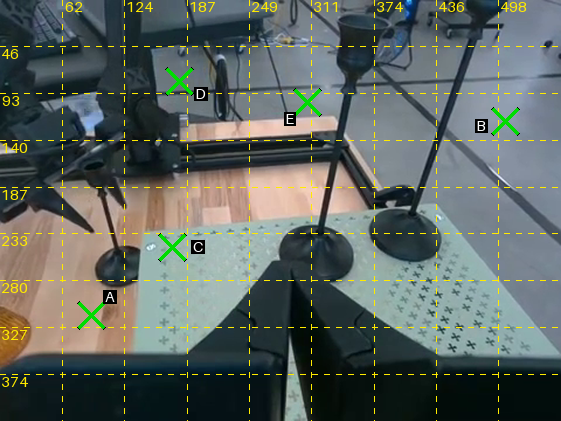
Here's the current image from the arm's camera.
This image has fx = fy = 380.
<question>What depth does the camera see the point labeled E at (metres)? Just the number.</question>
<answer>2.95</answer>
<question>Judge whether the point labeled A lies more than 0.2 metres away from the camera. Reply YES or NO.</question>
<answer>YES.</answer>
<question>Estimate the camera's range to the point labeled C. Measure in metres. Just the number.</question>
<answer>0.36</answer>
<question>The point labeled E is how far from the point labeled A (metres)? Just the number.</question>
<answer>2.72</answer>
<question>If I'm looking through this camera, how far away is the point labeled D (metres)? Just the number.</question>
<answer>3.15</answer>
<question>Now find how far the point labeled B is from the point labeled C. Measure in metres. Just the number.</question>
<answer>3.14</answer>
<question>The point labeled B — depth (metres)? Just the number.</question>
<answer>2.88</answer>
